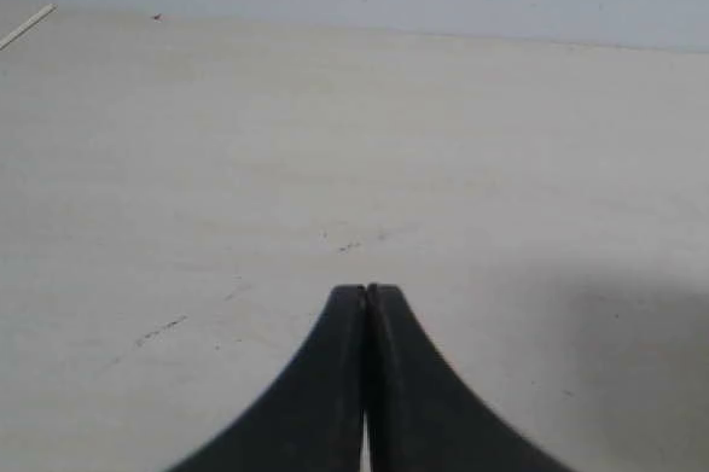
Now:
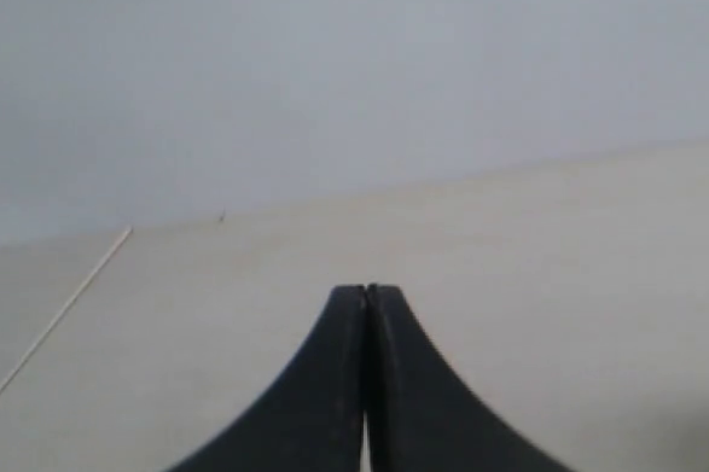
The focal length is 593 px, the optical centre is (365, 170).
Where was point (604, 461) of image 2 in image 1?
[501, 313]
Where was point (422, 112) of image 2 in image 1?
out of view
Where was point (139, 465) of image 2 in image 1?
[36, 241]
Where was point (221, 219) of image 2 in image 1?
[156, 19]
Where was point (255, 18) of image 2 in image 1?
out of view
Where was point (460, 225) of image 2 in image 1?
[411, 79]
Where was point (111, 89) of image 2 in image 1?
out of view
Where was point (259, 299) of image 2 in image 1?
[187, 108]
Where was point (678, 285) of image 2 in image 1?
[606, 175]
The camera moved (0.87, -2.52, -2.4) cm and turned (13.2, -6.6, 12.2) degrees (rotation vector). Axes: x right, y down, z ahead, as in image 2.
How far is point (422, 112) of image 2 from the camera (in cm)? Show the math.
In image 1: out of view, so can't triangulate
Estimated depth ≈ 65.6 cm
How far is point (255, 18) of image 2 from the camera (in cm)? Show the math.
In image 1: out of view, so can't triangulate
Estimated depth ≈ 61.0 cm
